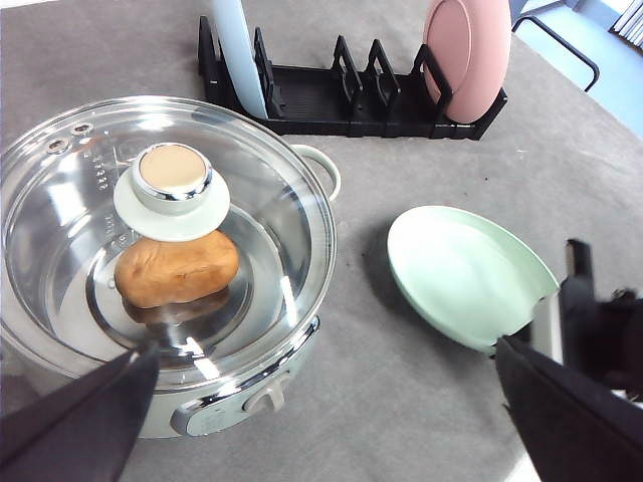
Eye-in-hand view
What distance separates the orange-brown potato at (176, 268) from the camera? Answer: 35 cm
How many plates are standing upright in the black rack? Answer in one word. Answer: Two
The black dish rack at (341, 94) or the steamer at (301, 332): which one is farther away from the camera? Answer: the black dish rack
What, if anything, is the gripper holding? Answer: Nothing
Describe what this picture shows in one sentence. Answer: A round pot with a clear lid and an orange-brown potato-like item inside sits on a grey surface beside a pale green plate, with a black rack holding a blue plate and a pink plate behind them.
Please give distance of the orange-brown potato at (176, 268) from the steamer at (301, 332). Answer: 11 cm
